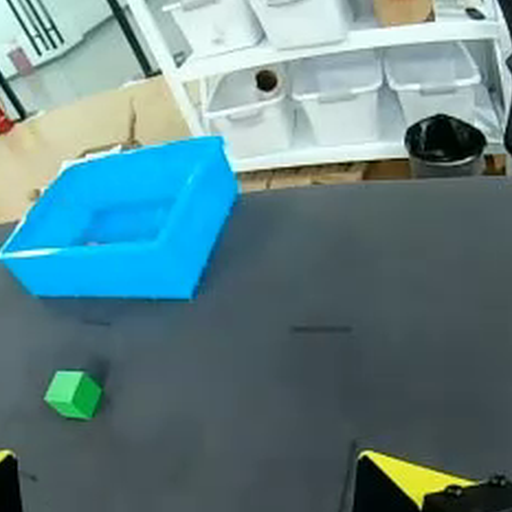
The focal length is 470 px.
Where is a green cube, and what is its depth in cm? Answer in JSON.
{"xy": [73, 394], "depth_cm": 35.2}
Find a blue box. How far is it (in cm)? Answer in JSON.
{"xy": [126, 247], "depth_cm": 38.5}
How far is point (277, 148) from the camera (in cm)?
159.7
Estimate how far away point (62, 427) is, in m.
0.371
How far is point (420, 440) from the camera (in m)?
0.254
